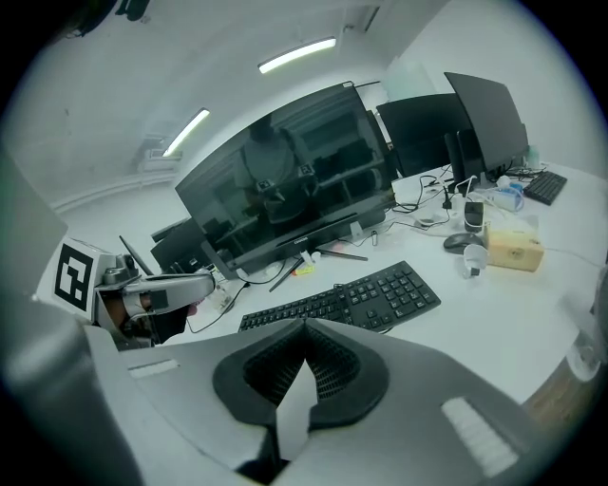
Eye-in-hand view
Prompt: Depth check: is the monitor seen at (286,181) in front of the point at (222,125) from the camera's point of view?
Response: Yes.

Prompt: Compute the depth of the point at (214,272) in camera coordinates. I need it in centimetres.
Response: 91.9 centimetres.

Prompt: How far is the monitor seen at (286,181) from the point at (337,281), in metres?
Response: 0.301 metres.

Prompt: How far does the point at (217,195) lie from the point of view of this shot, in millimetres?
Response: 384 millimetres.

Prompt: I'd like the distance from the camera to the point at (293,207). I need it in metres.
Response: 0.396 metres.

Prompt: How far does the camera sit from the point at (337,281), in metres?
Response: 0.373 metres.

